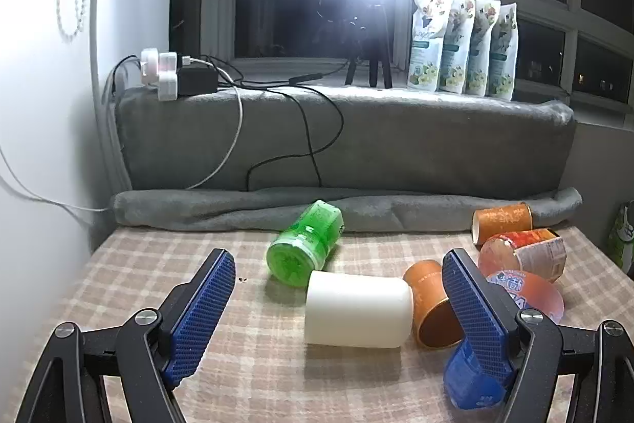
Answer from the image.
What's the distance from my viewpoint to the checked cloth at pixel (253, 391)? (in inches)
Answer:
9 inches
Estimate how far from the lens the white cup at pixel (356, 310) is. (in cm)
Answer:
26 centimetres
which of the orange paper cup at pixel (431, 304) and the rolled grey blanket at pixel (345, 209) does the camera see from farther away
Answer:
The rolled grey blanket
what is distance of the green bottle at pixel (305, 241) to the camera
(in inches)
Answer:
14 inches
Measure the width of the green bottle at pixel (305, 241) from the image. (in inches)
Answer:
2 inches
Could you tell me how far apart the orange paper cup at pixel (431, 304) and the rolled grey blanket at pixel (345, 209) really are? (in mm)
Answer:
221 millimetres
